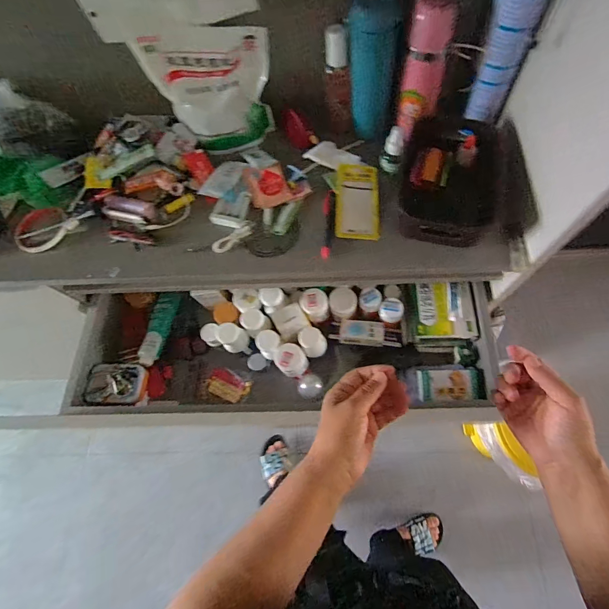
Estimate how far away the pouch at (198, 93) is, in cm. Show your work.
Opposite edges: (127, 46), (270, 46)
Actual size ≈ 22.3 cm
Size in pixels = 270 - 127 = 143 px
Focal length ≈ 340 px
Distance = focal length * actual size / size in pixels = 340 * 22.3 / 143 = 53.0 cm
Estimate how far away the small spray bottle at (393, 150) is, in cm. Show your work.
Opposite edges: (400, 127), (384, 172)
Actual size ≈ 7.5 cm
Size in pixels = sqrt((400 - 384)^2 + (172 - 127)^2) = 48 px
Distance = focal length * actual size / size in pixels = 340 * 7.5 / 48 = 53.1 cm
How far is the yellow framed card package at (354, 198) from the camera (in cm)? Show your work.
Opposite edges: (357, 164), (357, 240)
Actual size ≈ 12.2 cm
Size in pixels = 240 - 164 = 76 px
Distance = focal length * actual size / size in pixels = 340 * 12.2 / 76 = 54.6 cm
